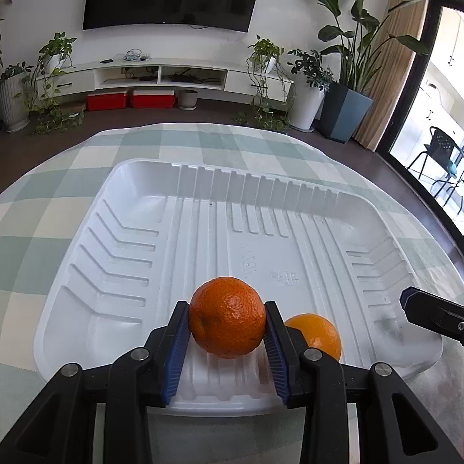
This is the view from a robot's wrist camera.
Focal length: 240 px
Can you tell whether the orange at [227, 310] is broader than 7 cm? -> nope
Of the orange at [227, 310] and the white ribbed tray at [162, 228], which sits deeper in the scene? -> the white ribbed tray
